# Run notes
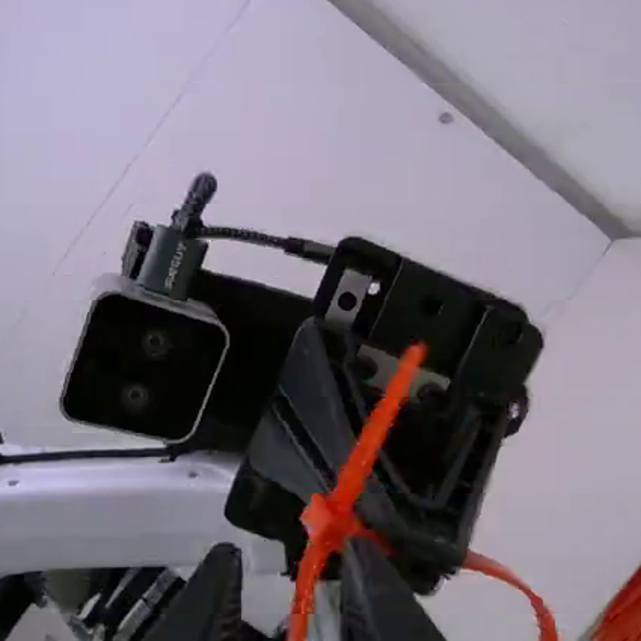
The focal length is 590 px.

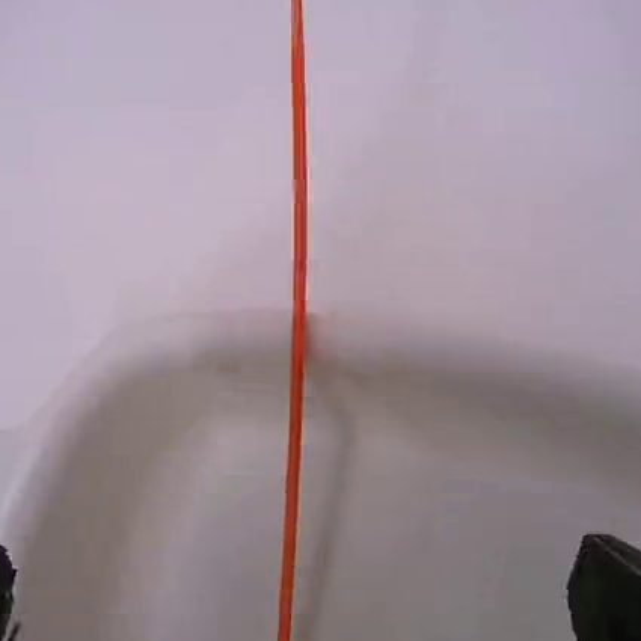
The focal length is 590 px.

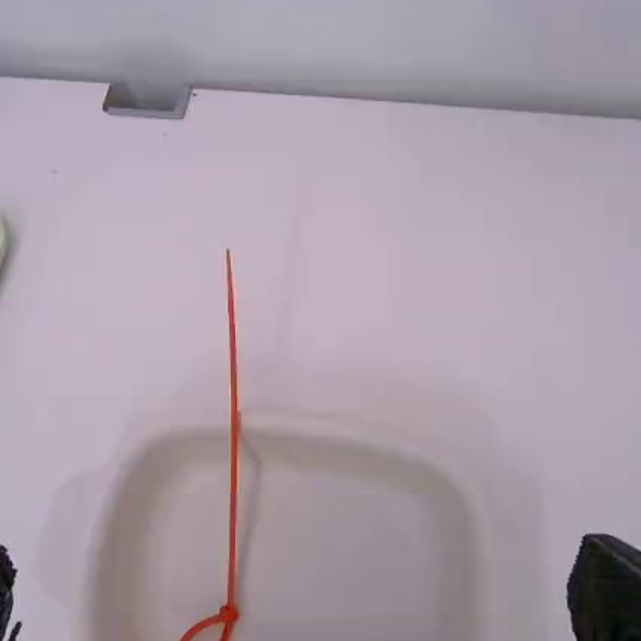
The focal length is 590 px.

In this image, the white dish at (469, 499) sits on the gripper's right.
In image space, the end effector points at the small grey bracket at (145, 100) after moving up.
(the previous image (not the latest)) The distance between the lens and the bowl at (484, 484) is 154 millimetres.
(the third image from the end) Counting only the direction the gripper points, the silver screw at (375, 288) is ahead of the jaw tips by 111 millimetres.
